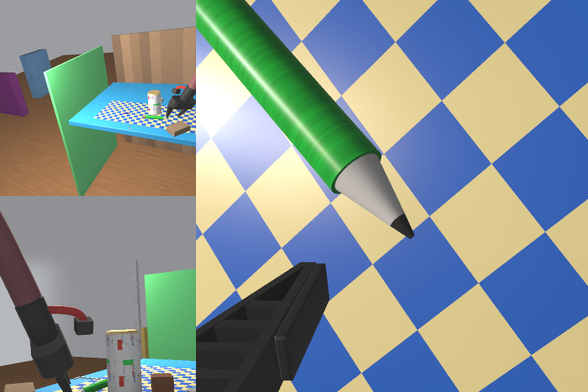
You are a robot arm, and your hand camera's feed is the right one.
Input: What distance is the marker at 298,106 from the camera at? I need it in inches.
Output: 5.2
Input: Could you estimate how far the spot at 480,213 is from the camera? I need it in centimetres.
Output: 12.6
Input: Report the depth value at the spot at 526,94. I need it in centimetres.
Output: 12.1
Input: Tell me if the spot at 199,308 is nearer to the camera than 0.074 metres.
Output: No
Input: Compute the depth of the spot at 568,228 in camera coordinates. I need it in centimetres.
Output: 11.6
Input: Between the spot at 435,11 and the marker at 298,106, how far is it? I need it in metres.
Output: 0.044
